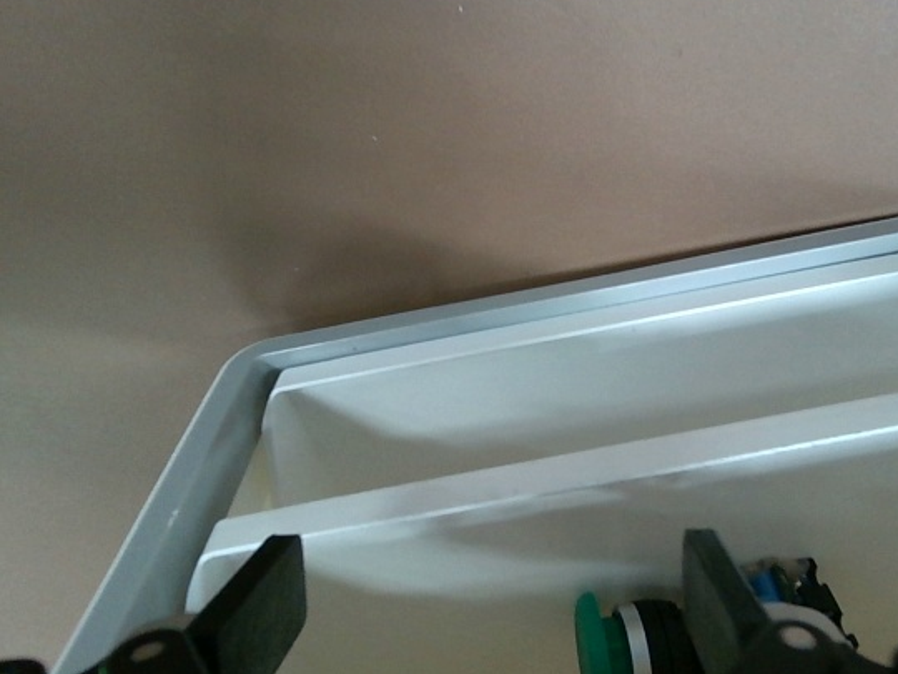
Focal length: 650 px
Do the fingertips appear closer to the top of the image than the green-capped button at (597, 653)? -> Yes.
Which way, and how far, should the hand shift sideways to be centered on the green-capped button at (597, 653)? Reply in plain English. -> The left-right offset of the green-capped button at (597, 653) with respect to the end effector is 1.1 inches to the right.
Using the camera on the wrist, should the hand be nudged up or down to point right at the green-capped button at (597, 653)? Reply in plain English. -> In the camera picture, the jaws need to travel toward the green-capped button at (597, 653) by going down.
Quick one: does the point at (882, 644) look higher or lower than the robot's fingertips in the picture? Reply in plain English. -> The point at (882, 644) is lower in the picture.
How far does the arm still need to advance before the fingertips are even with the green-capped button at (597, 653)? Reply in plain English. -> Measured along the approach axis, the fingertips are short of the green-capped button at (597, 653) by 0.4 inches.
